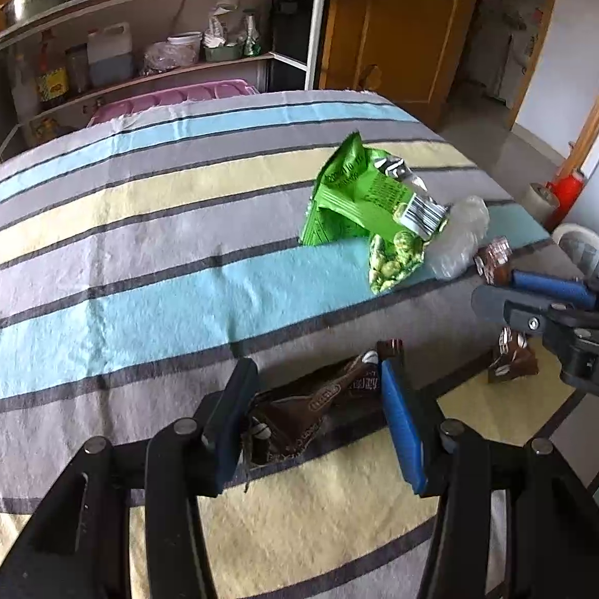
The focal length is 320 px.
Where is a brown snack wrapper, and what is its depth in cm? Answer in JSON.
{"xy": [285, 416], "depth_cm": 9.0}
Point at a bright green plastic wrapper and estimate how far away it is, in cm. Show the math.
Location: (354, 201)
Endpoints: (316, 178), (423, 256)
Apparent size = √((423 - 316)² + (256 - 178)²) = 132 px
Actual size ≈ 6.3 cm
Distance = focal length × actual size / apparent size = 320 × 6.3 / 132 = 15.3 cm
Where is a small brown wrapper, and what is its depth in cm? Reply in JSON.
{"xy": [517, 361], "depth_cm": 12.7}
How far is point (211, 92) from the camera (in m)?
0.810
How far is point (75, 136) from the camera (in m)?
0.241
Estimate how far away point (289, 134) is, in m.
0.257
